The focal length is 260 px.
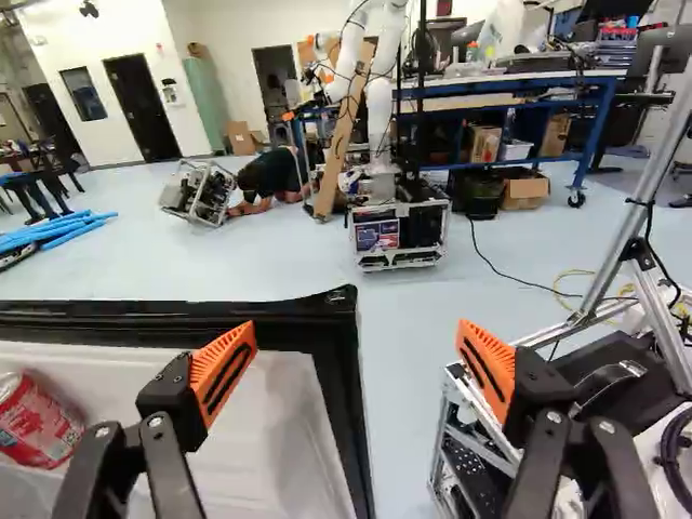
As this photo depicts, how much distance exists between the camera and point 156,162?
6.06 m

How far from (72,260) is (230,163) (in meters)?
3.89

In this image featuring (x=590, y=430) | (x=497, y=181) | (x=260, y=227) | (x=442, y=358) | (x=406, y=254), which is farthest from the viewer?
(x=260, y=227)

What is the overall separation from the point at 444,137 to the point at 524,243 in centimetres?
112.2

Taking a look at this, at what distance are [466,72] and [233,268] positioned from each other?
2.18 meters

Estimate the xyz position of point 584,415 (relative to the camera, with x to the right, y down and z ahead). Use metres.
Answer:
(0.331, 0.211, 0.366)

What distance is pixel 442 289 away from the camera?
147.5 cm

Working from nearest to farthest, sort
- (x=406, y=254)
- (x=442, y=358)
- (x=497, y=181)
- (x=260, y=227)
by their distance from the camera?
(x=442, y=358)
(x=406, y=254)
(x=497, y=181)
(x=260, y=227)

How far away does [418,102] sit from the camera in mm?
1104

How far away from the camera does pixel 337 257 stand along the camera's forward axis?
6.025 feet

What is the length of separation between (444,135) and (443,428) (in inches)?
92.09

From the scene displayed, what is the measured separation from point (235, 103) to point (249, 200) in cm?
499.9

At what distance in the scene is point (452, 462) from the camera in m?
0.51

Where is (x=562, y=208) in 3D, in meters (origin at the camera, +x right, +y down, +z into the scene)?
(1.794, -0.538, 2.222)

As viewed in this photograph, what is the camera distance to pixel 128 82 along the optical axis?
5.26m

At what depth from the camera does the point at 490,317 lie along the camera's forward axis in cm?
127.0

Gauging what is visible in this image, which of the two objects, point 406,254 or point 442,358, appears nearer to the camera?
point 442,358

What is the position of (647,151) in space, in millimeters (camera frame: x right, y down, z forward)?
(3982, -1618, 3384)

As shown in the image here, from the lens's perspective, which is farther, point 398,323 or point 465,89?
point 465,89

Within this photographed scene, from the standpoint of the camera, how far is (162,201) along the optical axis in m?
2.29

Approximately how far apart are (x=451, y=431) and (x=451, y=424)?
18 mm

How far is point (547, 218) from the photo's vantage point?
207.7cm

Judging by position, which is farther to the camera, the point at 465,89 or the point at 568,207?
the point at 568,207
